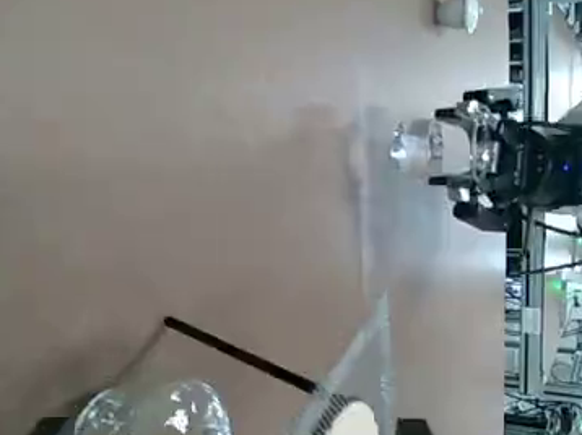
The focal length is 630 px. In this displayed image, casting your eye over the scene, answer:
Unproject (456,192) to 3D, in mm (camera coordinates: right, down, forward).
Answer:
(164, -25, 633)

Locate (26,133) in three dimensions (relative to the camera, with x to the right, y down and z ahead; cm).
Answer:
(-11.1, -3.5, 26.3)

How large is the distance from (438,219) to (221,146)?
50.7 cm

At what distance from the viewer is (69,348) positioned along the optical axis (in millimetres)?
285

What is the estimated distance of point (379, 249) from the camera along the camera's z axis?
64.5 cm

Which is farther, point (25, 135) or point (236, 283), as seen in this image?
point (236, 283)

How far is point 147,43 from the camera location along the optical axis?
329mm

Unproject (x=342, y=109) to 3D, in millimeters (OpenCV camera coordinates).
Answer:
(44, -94, 553)

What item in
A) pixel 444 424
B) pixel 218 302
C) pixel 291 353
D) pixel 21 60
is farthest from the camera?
pixel 444 424

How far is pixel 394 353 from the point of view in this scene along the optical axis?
694 millimetres

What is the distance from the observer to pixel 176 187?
0.353 meters

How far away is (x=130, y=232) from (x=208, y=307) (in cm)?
8.5

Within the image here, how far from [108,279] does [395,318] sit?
44.9 centimetres

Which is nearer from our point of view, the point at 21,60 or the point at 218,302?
the point at 21,60

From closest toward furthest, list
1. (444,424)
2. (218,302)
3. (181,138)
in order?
1. (181,138)
2. (218,302)
3. (444,424)

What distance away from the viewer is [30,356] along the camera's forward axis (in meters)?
0.266

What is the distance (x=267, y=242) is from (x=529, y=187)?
0.310 meters

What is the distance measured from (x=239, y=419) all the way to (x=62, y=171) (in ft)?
0.717

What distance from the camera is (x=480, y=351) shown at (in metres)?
1.107

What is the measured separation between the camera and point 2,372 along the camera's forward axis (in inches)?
9.97

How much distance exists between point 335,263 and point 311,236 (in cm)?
5.6

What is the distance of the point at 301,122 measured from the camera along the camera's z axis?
1.597ft

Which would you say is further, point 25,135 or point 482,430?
point 482,430
